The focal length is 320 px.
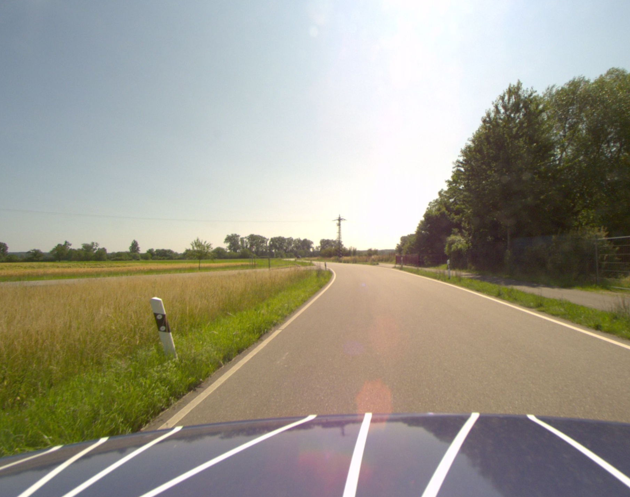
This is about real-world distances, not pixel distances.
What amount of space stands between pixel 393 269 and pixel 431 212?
30.4 ft

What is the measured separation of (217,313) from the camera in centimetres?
902

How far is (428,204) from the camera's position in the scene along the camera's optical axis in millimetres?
37221

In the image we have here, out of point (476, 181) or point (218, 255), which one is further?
point (218, 255)

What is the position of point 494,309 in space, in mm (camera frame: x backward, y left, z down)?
(-8001, -4974, 1694)

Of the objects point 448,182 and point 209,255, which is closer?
point 448,182

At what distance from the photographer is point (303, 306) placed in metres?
10.5

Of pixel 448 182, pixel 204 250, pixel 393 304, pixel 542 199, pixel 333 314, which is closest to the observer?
pixel 333 314

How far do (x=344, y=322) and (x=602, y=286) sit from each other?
10.4 metres

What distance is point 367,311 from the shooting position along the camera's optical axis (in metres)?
8.86

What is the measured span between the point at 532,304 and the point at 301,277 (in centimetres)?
1428

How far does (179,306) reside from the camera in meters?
7.32

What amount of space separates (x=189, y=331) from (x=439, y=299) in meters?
7.43

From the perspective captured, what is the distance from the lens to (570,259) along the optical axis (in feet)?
45.6

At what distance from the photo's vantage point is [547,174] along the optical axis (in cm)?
1686

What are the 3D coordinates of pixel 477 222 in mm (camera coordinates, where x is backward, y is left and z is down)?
(-25159, -13939, -2197)

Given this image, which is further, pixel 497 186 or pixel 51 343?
pixel 497 186

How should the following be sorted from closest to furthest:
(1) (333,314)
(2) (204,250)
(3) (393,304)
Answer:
(1) (333,314) → (3) (393,304) → (2) (204,250)

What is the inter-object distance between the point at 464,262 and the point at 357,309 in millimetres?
17329

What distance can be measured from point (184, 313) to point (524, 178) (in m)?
20.1

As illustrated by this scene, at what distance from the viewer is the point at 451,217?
33.1 m

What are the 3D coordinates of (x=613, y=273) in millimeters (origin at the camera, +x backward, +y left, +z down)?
(-13231, -14626, 1207)

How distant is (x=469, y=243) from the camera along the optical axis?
2399 cm
